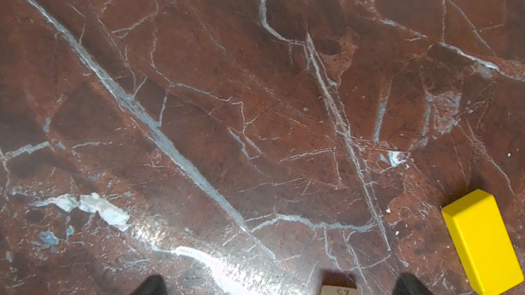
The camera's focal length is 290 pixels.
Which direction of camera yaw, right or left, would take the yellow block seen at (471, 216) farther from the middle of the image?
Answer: left
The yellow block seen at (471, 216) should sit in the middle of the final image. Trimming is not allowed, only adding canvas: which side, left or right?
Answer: right
